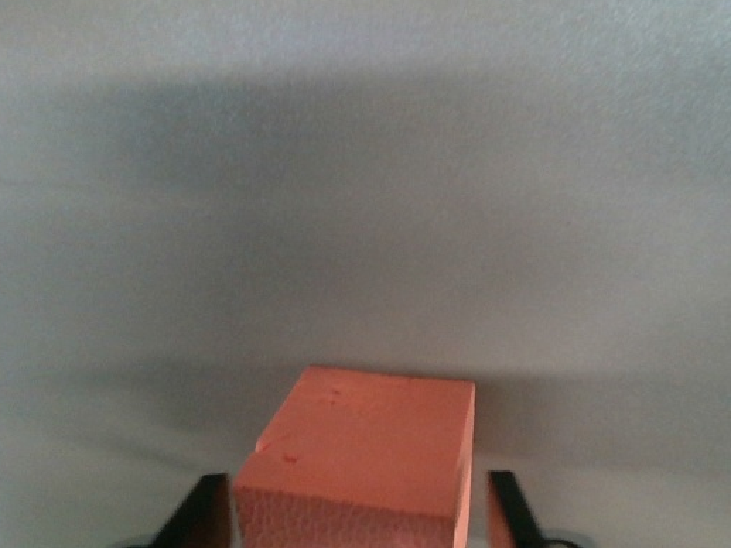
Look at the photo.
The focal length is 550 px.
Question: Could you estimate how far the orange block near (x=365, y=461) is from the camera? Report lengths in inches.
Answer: 5.5

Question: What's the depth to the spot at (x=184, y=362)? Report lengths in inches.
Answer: 8.2

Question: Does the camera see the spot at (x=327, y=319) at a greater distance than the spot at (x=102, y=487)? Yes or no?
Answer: no

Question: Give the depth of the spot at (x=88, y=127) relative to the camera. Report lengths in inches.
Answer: 7.4

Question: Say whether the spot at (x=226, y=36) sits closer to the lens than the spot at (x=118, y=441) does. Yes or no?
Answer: yes

